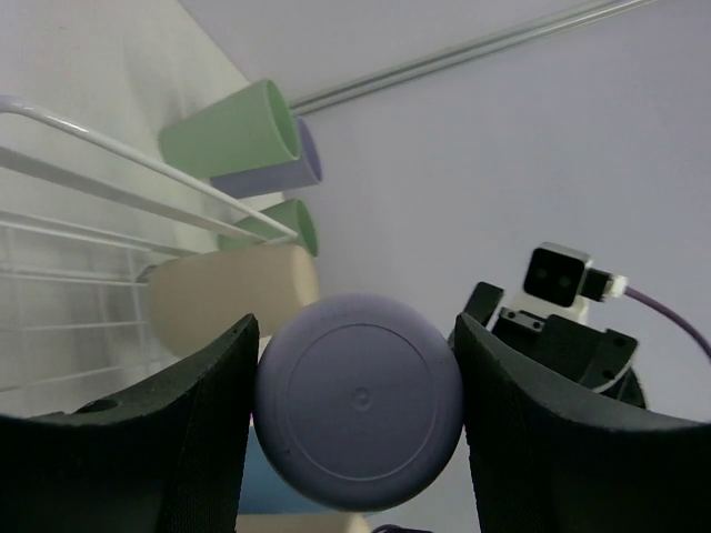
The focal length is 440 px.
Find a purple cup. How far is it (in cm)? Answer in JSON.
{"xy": [302, 172], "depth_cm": 52.5}
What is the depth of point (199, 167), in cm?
45.8
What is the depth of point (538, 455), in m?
0.074
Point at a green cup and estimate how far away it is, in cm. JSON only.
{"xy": [246, 132], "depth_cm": 42.6}
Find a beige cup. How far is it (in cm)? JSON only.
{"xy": [203, 293], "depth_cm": 29.7}
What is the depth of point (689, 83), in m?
0.772
